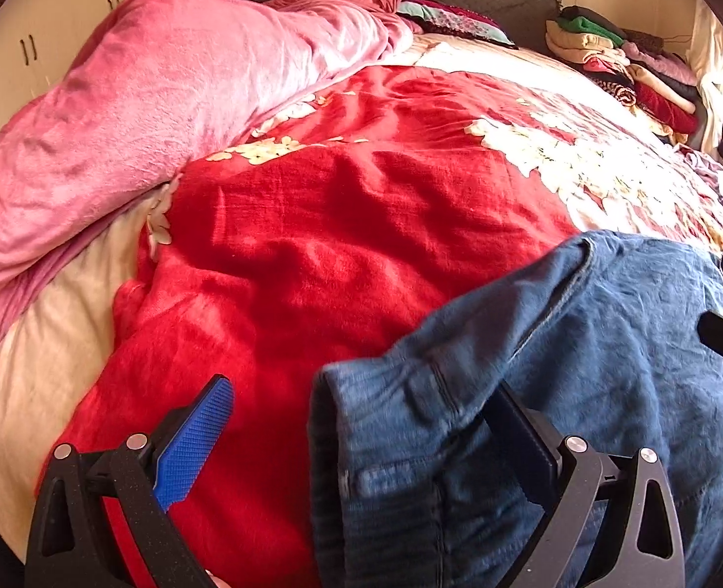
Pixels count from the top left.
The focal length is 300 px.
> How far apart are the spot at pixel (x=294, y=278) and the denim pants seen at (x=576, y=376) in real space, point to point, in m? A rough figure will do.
~0.14 m
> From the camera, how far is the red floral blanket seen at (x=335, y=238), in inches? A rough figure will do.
~7 in
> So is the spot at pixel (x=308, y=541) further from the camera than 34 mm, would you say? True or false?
true
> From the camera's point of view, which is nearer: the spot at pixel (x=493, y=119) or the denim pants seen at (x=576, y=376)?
the denim pants seen at (x=576, y=376)
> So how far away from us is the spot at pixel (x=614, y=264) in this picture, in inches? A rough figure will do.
~5 in
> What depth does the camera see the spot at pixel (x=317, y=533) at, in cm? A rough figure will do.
~8 cm
